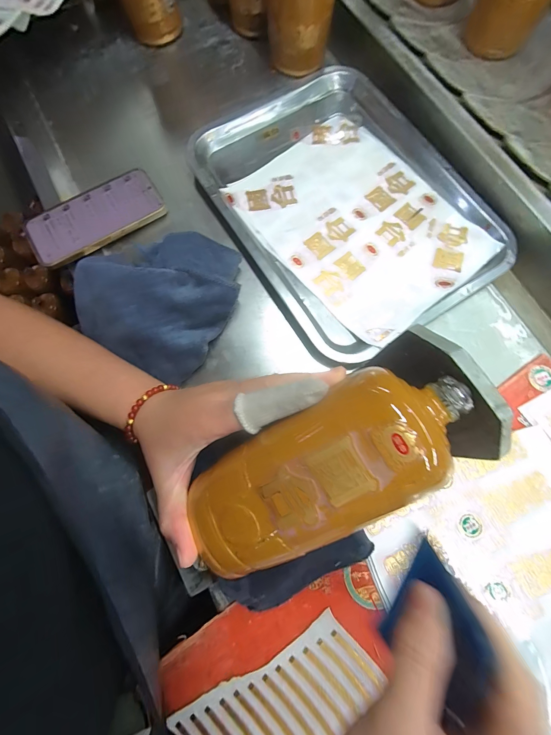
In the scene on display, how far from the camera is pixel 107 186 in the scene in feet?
1.165

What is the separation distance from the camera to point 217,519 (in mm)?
180

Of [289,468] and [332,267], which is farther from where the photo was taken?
[332,267]

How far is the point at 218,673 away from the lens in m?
0.245

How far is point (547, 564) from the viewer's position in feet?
0.829

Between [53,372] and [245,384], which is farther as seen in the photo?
[53,372]

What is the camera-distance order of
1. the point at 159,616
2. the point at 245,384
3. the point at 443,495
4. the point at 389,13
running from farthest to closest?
the point at 389,13 → the point at 159,616 → the point at 443,495 → the point at 245,384

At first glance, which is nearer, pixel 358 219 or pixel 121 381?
pixel 121 381

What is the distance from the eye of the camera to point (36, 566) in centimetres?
16.1

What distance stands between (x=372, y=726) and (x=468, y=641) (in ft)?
0.195

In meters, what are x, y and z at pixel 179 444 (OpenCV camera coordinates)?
(-0.069, 0.055, 0.210)

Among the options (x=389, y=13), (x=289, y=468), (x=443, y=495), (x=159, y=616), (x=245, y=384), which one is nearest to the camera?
(x=289, y=468)

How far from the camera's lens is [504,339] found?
31.5cm

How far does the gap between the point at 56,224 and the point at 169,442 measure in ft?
1.038

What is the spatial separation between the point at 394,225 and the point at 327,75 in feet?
0.784

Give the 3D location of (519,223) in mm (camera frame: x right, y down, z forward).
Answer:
(271, -160, 322)

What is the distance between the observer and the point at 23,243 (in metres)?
0.880

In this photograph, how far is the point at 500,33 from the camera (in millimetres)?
352

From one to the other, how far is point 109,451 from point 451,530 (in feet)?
0.999

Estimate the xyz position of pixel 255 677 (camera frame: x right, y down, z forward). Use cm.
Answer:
(-1.6, 25.9, 24.4)

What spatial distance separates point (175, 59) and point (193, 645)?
2.412 ft

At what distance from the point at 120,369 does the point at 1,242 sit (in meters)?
1.014

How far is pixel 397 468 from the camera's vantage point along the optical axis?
0.484 ft
